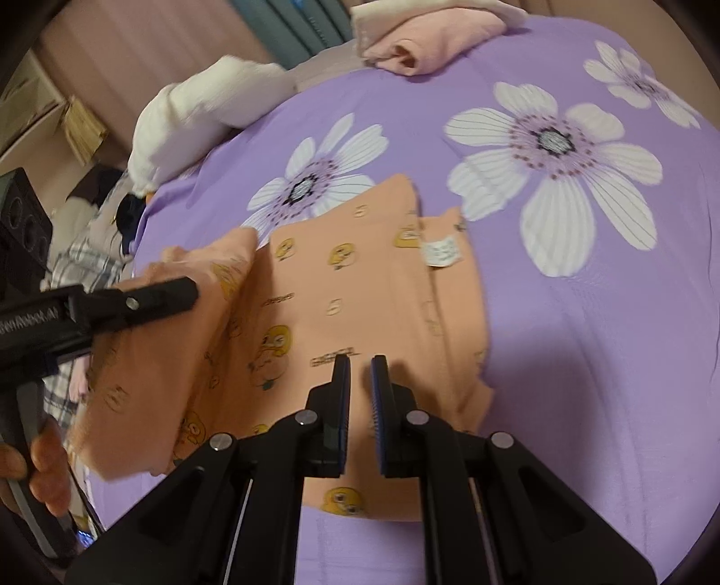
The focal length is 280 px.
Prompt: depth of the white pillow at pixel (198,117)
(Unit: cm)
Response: About 36.9 centimeters from the camera.

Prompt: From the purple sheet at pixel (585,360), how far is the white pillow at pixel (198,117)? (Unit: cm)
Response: Roughly 61.3 centimeters in a straight line.

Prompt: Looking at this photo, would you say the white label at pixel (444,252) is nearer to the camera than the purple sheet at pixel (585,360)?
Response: No

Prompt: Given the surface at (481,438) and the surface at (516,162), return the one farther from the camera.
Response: It's the surface at (516,162).

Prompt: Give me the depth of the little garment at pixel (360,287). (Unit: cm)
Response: Looks like 18.5 centimeters.

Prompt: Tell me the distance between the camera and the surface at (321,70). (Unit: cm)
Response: I'd say 55.8 centimeters.

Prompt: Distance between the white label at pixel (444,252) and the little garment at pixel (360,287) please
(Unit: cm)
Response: Approximately 6.0 centimeters.

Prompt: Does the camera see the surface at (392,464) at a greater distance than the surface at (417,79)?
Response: No

